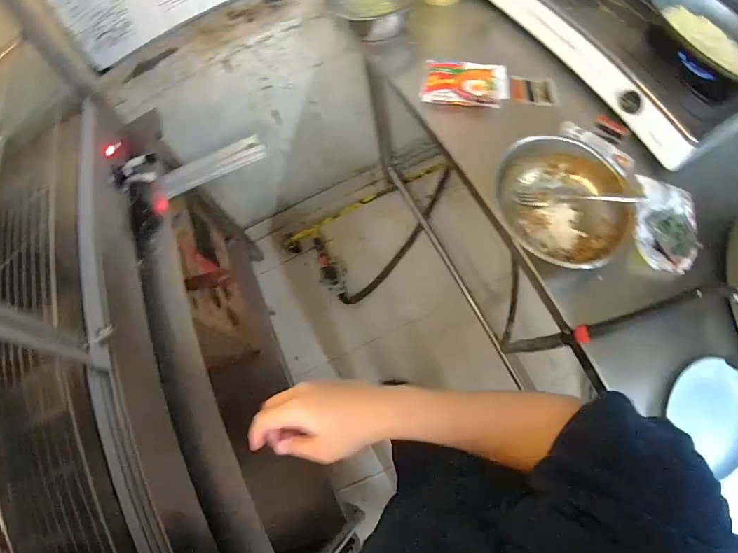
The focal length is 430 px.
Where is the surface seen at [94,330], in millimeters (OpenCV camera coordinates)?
(-352, 65, 470)

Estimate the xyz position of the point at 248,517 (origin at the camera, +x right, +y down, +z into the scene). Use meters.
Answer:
(-0.177, 0.340, 0.532)

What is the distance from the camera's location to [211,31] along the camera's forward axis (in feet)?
2.514

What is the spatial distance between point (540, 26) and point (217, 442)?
92.2cm

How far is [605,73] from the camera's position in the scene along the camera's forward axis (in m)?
0.621

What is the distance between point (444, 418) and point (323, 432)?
3.97 inches

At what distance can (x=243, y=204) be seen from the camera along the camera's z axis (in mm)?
1240

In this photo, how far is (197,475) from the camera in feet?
1.828

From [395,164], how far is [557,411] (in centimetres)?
120.5

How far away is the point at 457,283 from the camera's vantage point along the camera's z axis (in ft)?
4.281

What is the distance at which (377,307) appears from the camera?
1.403 metres

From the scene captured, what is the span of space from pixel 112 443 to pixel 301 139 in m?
0.963

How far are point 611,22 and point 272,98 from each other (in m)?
0.803

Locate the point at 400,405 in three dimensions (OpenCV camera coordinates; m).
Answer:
(0.026, 0.107, 0.347)

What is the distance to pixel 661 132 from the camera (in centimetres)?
57.9

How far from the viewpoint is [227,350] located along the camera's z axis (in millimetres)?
1003

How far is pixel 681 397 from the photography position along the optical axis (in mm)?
489

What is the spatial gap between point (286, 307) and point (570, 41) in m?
1.162
